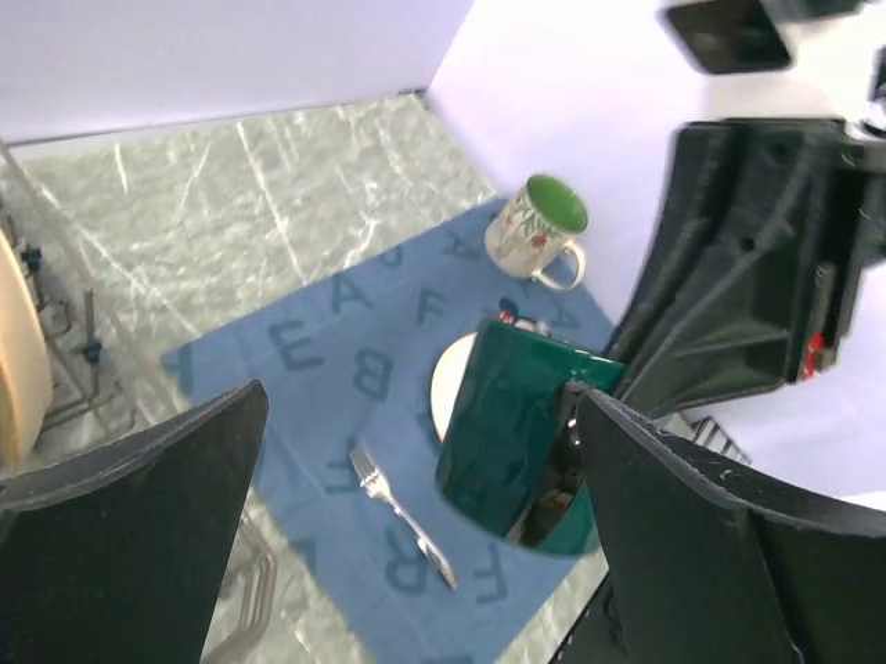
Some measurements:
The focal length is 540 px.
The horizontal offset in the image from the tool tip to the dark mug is 0.032 m right.
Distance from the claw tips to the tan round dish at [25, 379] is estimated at 0.247 m.
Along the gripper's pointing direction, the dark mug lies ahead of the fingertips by 0.014 m.
